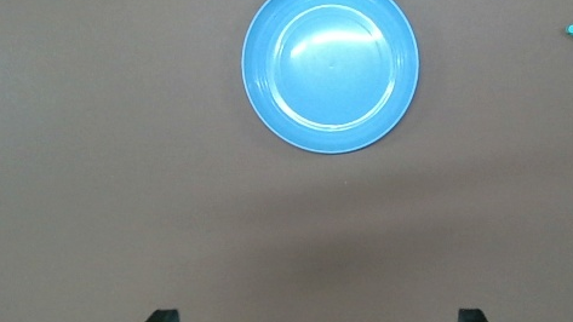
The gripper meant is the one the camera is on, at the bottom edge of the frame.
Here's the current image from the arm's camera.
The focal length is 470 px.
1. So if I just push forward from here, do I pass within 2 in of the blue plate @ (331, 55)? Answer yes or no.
no
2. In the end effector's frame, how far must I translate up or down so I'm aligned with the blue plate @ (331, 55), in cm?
up: 12.9
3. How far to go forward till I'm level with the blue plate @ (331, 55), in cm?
38.7
